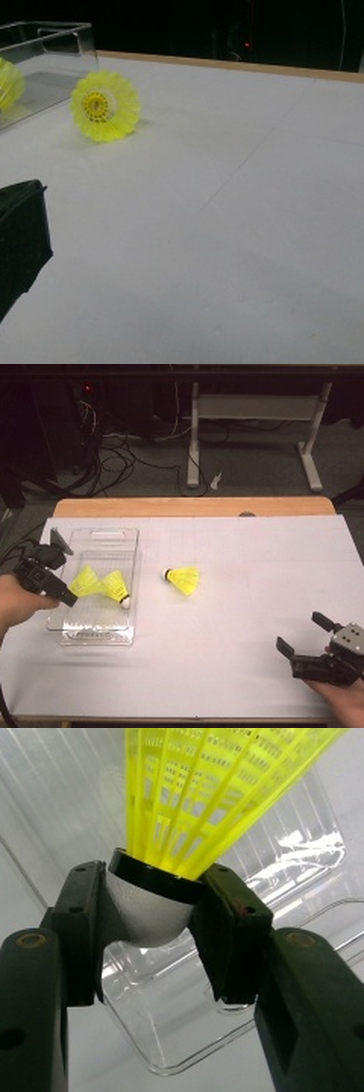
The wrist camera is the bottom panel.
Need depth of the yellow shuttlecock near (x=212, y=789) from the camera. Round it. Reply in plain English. The camera is 8 cm from the yellow shuttlecock near (x=212, y=789).
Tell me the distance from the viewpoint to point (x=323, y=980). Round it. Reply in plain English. 7 cm, roughly.
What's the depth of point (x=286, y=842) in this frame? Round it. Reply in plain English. Looks like 20 cm.
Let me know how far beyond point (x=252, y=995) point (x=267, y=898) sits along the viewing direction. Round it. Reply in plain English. The gap is 12 cm.
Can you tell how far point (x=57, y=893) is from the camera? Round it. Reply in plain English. Somewhere near 17 cm.
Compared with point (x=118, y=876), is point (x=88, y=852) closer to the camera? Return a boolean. false
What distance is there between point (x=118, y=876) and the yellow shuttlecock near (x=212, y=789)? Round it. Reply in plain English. Looks like 3 cm.
